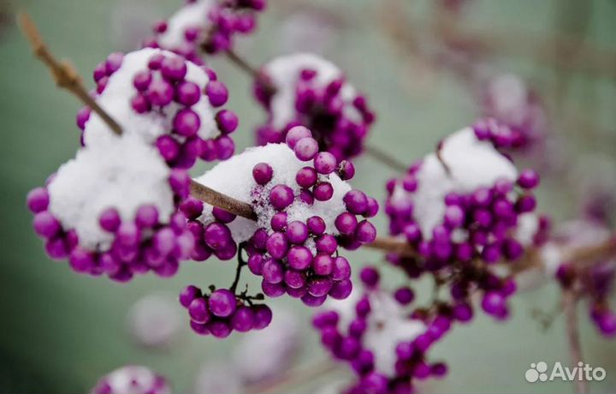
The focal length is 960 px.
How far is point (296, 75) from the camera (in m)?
0.230
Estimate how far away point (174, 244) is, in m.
0.142
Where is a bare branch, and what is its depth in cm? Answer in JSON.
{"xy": [62, 70], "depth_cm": 13.5}
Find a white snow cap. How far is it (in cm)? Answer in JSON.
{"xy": [284, 174], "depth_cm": 16.7}
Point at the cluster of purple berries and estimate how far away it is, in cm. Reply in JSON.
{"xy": [308, 239], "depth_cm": 16.4}
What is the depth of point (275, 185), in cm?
16.5
